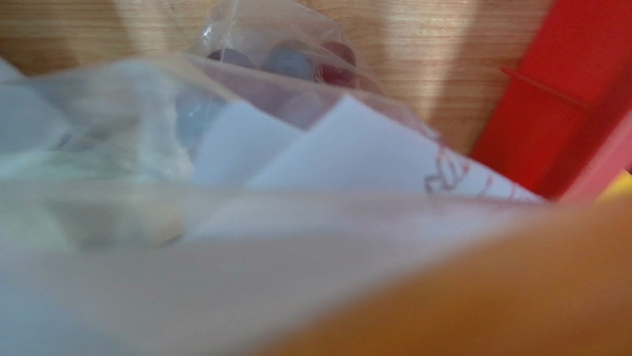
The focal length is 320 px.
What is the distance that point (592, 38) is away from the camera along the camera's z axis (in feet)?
0.365

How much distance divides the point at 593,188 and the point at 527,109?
0.048 metres

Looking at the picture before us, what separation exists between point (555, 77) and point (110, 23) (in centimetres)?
18.2

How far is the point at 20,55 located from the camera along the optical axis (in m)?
0.138

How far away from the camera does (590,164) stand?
0.313 ft

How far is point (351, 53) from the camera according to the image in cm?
14.6

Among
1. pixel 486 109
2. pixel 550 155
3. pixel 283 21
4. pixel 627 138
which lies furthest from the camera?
pixel 486 109

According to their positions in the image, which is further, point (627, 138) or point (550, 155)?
point (550, 155)

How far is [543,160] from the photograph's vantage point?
11.5cm

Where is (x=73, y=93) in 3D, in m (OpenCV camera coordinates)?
(-0.110, -0.038, 0.146)

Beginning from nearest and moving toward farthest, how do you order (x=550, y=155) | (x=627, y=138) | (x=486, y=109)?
(x=627, y=138) < (x=550, y=155) < (x=486, y=109)

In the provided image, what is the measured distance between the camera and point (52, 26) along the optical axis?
0.133 m

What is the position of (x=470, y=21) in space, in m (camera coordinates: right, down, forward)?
(0.071, -0.069, 0.142)

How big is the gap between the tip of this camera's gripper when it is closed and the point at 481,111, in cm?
10.5

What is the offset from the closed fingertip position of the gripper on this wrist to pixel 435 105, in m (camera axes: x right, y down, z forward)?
(0.064, -0.054, 0.014)

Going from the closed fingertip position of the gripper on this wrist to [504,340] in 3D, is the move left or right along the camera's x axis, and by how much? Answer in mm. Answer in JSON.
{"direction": "right", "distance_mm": 36}

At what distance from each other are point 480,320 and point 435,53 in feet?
0.411

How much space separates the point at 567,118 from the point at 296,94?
0.326 feet

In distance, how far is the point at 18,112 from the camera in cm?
14.0

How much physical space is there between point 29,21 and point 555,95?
0.693ft

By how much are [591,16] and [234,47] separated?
13.8 centimetres

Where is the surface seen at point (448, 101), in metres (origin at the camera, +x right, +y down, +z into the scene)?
(0.070, -0.038, 0.163)

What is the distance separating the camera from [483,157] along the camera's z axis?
6.42 inches

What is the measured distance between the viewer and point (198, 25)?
13.6 cm

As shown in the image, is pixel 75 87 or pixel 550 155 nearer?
pixel 550 155
